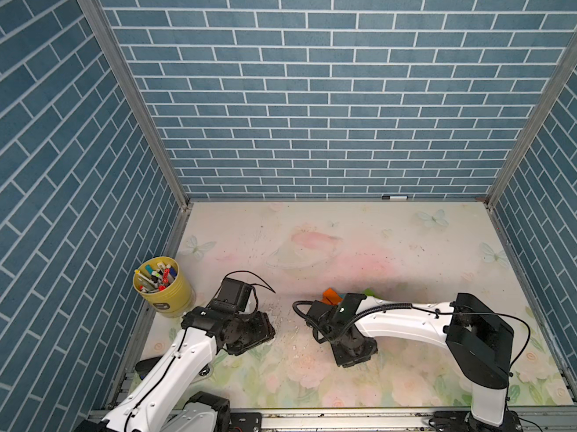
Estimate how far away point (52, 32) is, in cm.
68.0
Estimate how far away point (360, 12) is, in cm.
78.7
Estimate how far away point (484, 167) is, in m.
1.17
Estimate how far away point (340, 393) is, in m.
0.81
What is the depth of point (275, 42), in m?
0.84
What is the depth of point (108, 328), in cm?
84.4
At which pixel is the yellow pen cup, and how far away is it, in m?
(160, 281), 0.900 m
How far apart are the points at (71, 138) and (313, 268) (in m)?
0.70
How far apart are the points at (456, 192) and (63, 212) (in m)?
1.21
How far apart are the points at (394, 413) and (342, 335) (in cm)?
32.8
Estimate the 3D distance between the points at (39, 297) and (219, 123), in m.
0.65
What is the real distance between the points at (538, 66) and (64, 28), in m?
1.17
